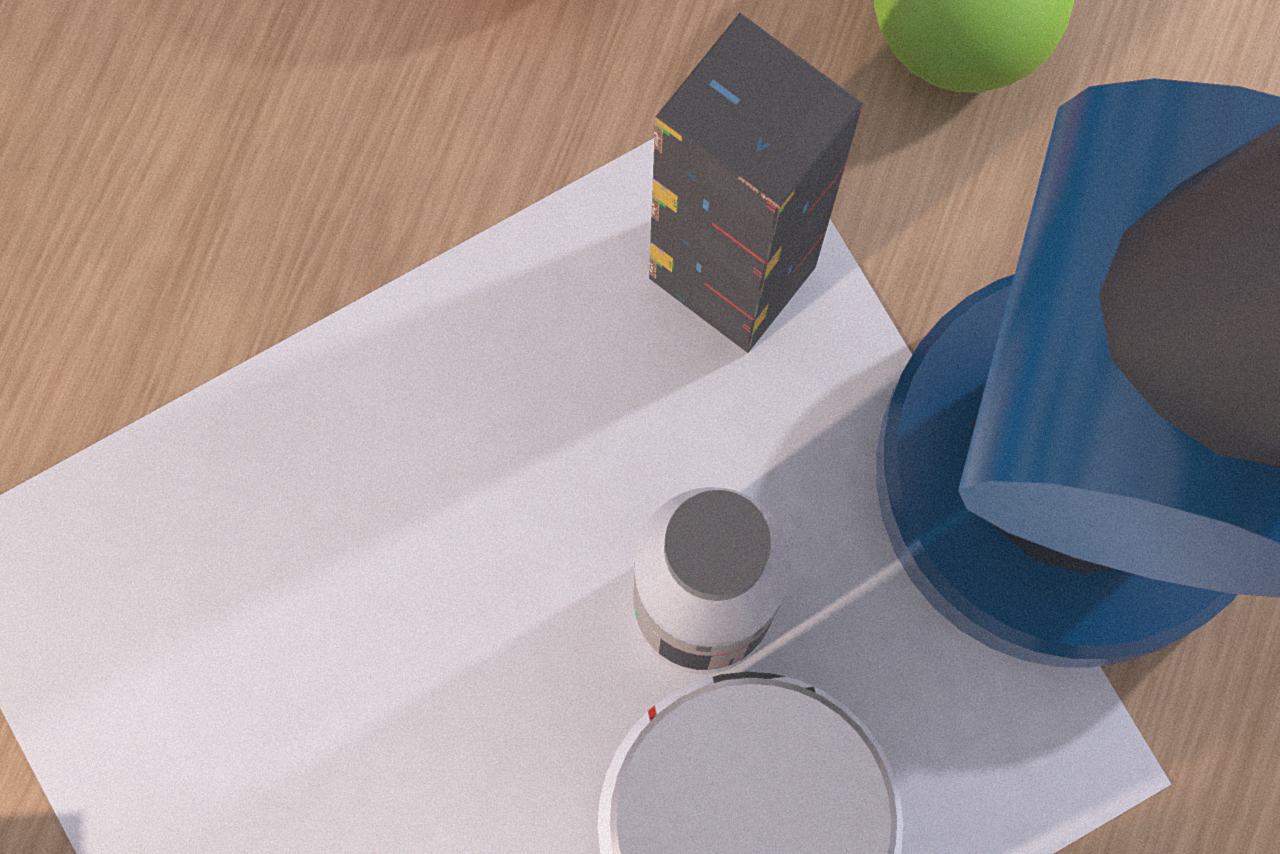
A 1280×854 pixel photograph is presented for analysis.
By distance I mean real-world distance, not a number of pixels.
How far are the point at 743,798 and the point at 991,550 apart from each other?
0.484 ft

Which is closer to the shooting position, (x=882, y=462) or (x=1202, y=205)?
(x=1202, y=205)

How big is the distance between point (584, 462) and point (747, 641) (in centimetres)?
11.3

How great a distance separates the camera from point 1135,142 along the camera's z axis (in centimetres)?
66.3

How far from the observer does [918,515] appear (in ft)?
2.784

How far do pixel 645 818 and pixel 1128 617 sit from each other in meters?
0.191

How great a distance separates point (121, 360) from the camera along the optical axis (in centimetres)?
89.3

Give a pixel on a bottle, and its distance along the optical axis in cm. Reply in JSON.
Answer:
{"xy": [709, 579], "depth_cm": 73.5}

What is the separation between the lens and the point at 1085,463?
64.4cm

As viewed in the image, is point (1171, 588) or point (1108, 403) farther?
point (1171, 588)

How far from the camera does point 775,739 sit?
748 mm

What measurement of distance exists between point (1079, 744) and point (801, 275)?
181mm

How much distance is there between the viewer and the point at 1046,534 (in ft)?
2.332

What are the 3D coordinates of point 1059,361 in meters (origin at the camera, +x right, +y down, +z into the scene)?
(0.106, -0.016, 0.658)

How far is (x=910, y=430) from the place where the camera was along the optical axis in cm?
85.4

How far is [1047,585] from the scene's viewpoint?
84.4 cm

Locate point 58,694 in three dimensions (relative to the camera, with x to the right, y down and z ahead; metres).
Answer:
(-0.194, 0.089, 0.871)
